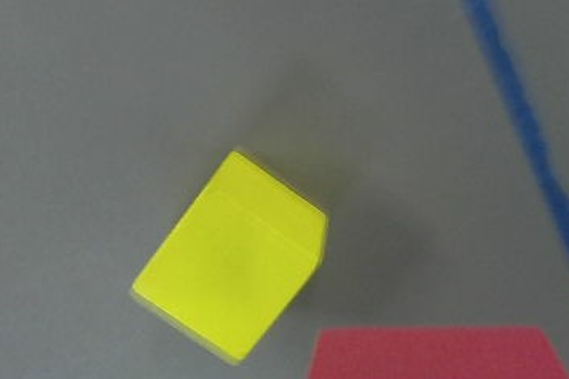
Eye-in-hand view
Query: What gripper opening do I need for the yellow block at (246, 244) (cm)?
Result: around 4.8 centimetres
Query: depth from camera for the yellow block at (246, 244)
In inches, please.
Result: around 10.4 inches
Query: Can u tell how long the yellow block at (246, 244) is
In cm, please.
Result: around 7.0 centimetres
